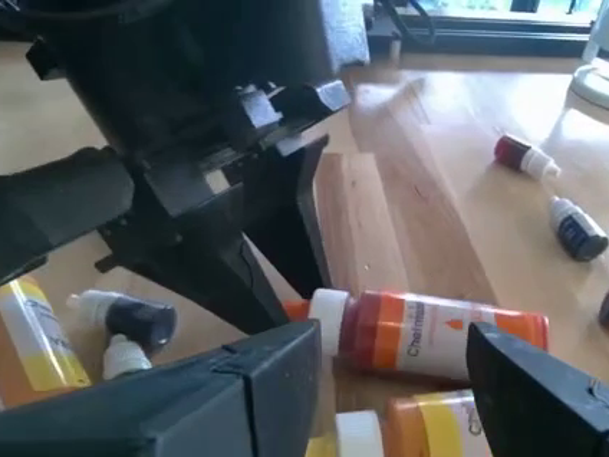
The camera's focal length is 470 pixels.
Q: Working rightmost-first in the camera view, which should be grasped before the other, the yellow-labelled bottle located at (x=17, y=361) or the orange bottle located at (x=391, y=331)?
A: the orange bottle
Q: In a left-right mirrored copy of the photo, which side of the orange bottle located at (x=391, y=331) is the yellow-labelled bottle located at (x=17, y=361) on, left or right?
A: right
